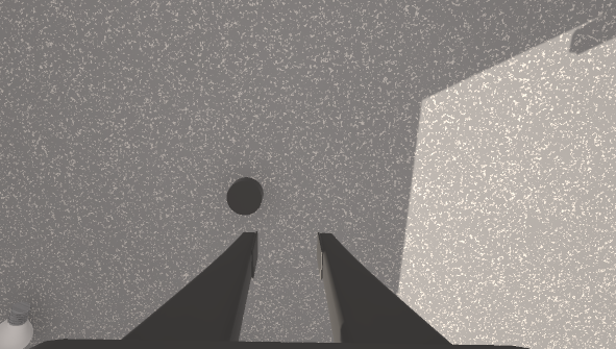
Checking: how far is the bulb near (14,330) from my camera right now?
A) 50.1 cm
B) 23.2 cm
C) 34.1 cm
B) 23.2 cm

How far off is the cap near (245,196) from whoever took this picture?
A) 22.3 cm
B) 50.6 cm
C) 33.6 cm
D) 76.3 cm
A) 22.3 cm

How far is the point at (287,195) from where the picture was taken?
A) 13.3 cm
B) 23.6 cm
B) 23.6 cm

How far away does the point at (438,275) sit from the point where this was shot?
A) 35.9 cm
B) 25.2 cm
B) 25.2 cm

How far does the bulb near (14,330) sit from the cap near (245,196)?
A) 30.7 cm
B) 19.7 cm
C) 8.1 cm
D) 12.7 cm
B) 19.7 cm

